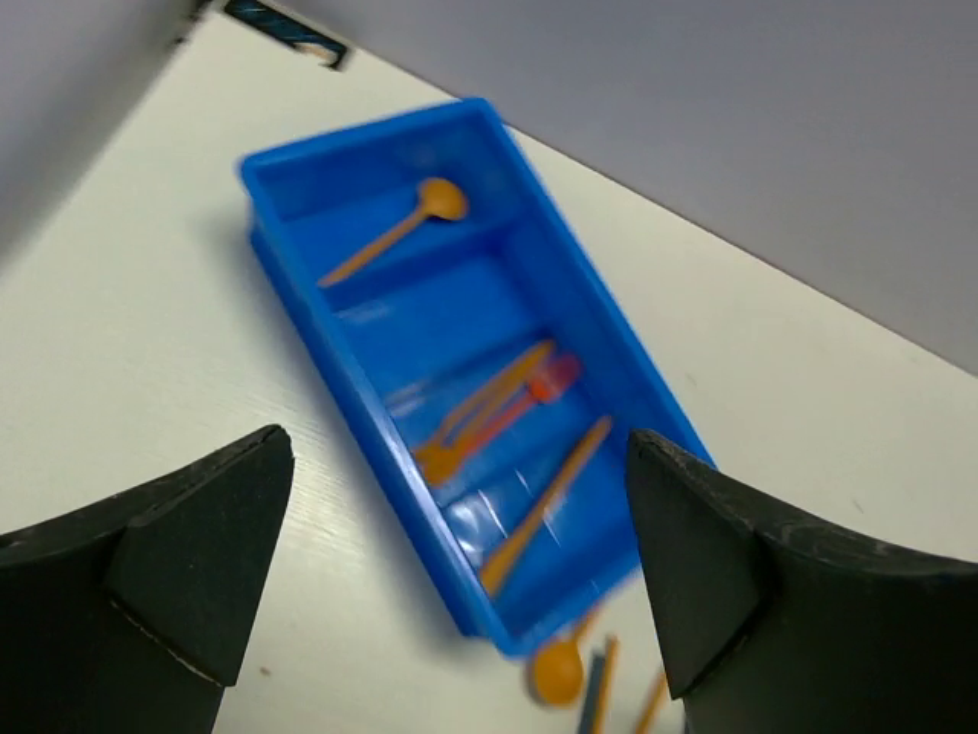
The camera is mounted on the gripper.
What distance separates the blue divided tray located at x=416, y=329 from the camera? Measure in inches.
18.2 inches

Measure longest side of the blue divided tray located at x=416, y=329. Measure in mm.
342 millimetres

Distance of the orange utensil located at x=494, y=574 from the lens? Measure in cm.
41.9 centimetres

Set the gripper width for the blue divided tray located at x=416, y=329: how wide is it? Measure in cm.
20.3 centimetres

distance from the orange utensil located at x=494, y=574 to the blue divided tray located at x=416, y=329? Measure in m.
0.189 metres

